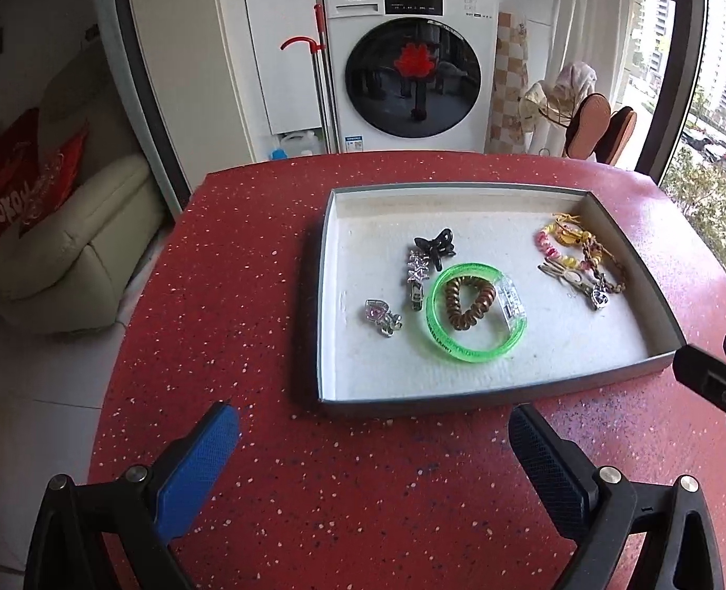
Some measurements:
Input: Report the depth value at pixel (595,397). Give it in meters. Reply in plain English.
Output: Measured from the camera, pixel (595,397) is 0.183 meters away.
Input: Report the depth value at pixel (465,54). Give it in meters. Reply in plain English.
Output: Measured from the camera, pixel (465,54) is 0.874 meters away.
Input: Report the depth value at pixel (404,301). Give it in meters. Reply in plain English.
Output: Measured from the camera, pixel (404,301) is 0.247 meters away.
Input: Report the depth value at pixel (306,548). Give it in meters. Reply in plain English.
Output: Measured from the camera, pixel (306,548) is 0.144 meters away.
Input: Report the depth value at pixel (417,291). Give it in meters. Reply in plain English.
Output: Measured from the camera, pixel (417,291) is 0.249 meters away.
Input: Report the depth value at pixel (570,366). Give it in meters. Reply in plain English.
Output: Measured from the camera, pixel (570,366) is 0.198 meters away.
